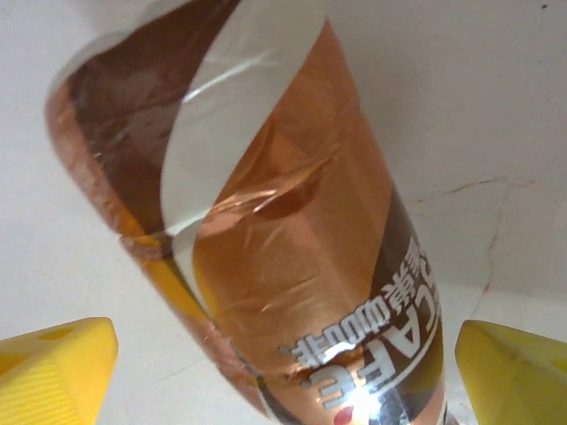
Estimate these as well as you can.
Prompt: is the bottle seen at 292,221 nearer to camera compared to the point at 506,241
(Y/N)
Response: Y

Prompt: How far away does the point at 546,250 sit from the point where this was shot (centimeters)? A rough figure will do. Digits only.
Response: 10

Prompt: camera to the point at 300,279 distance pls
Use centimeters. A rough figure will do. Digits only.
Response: 6

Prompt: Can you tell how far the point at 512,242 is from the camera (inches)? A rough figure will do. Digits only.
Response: 4

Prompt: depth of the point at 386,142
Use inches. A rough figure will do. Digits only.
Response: 4

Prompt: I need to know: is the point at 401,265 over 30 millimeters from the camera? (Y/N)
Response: Y

